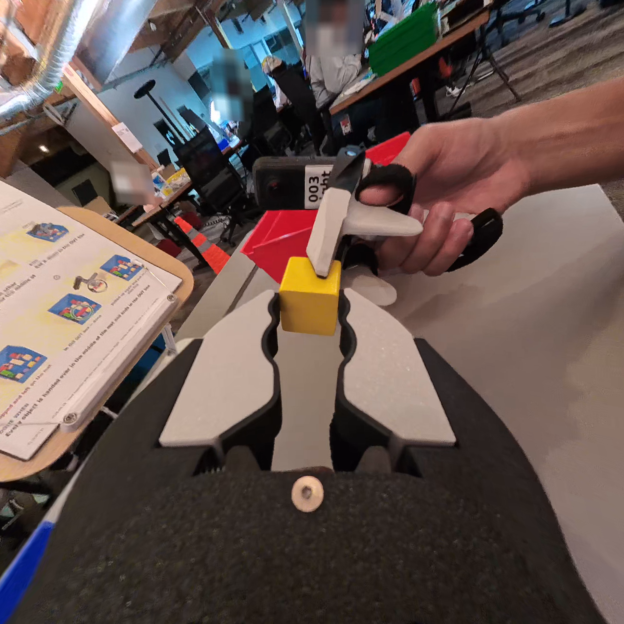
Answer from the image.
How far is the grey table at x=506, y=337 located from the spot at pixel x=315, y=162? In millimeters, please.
Approximately 240 mm.
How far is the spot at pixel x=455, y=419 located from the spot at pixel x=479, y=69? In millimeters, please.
Approximately 3993 mm.
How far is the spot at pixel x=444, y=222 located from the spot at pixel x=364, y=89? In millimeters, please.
Approximately 1580 mm.
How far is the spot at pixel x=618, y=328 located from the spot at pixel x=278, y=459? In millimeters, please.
Approximately 328 mm.
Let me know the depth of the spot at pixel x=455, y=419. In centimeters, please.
Approximately 6.6 cm.
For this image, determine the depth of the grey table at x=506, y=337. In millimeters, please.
Approximately 248 mm.
